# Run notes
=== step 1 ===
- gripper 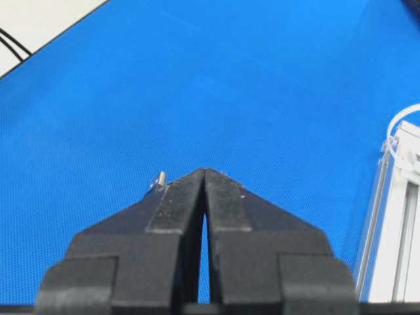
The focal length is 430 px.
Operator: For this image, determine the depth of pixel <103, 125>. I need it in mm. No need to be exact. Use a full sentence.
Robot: From where the picture was taken, pixel <103, 125> is about 336mm away.
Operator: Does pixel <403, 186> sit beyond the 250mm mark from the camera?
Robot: yes
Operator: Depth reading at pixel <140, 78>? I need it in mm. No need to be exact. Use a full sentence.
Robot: The distance between the lens and pixel <140, 78> is 379mm.
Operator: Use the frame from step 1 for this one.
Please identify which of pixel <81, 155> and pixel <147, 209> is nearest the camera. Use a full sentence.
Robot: Out of pixel <81, 155> and pixel <147, 209>, closest to the camera is pixel <147, 209>.
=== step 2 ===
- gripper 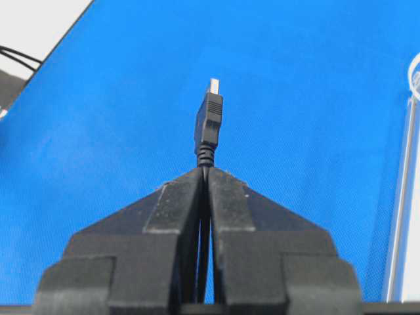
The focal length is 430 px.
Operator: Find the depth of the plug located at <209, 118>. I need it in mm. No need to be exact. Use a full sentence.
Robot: From the viewpoint of this photo, the plug located at <209, 118> is 149mm away.
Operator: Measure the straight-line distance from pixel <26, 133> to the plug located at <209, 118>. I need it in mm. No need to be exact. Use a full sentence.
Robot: distance from pixel <26, 133> to the plug located at <209, 118> is roughly 240mm
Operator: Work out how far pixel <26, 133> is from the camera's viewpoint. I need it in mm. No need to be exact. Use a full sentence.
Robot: The range from the camera to pixel <26, 133> is 341mm.
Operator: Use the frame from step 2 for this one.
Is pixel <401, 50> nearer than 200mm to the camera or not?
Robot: no
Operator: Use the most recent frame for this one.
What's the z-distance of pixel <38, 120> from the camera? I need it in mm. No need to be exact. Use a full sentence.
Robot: The depth of pixel <38, 120> is 347mm.
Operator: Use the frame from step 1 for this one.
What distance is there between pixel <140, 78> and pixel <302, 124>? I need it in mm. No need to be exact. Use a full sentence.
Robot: The distance of pixel <140, 78> from pixel <302, 124> is about 148mm.
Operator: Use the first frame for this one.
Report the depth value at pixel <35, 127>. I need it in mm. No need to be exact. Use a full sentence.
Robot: Seen from the camera, pixel <35, 127> lies at a depth of 325mm.
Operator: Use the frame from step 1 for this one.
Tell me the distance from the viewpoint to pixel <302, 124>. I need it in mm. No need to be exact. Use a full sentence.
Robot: The scene depth at pixel <302, 124> is 375mm.
